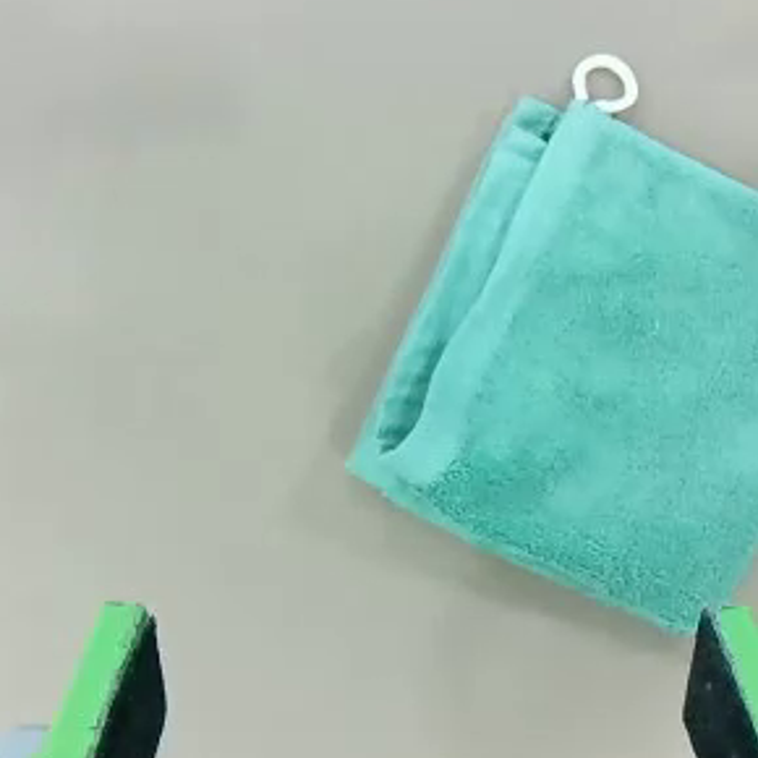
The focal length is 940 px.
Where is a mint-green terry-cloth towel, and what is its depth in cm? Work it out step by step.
Position in the image: (599, 406)
Endpoints: (526, 565), (710, 169)
Size in pixels = sqrt((710 - 526)^2 + (565 - 169)^2) = 437 px
Physical size: about 18.2 cm
Depth = focal length * physical size / size in pixels = 940 * 18.2 / 437 = 39.1 cm
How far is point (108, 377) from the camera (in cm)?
38.9
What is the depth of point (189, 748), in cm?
38.5
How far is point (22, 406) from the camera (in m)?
0.39
